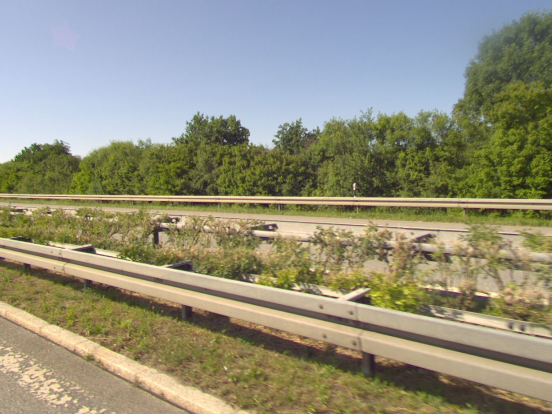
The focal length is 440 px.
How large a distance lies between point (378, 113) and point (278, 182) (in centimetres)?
649

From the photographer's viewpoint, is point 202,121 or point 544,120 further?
point 202,121

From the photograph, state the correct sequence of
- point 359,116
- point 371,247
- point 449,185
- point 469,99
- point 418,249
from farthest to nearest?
point 469,99, point 359,116, point 449,185, point 371,247, point 418,249

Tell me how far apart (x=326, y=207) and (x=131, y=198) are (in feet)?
41.9

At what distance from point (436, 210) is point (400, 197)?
5.70ft

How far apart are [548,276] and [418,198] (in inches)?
511

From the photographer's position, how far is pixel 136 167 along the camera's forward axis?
108 feet

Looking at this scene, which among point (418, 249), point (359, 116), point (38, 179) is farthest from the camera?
point (38, 179)

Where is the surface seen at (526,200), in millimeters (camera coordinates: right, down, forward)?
(8788, -253, 15999)

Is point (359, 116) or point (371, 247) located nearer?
point (371, 247)

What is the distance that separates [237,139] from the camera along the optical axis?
149 ft

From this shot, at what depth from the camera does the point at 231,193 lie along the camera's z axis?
2523 centimetres

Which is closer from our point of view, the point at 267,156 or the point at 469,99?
the point at 267,156

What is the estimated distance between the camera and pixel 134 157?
112 ft

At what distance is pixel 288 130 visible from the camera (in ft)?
145

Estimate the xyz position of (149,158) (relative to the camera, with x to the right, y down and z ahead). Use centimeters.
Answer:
(-898, -334, 3097)

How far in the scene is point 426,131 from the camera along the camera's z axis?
1855 cm

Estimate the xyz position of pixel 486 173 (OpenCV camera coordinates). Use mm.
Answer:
(7571, -1206, 16252)

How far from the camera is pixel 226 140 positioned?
44792 mm

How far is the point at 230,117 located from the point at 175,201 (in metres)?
24.1

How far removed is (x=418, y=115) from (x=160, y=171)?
53.4 feet

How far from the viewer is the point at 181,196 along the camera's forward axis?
2849 cm

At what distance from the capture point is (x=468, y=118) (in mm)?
18085
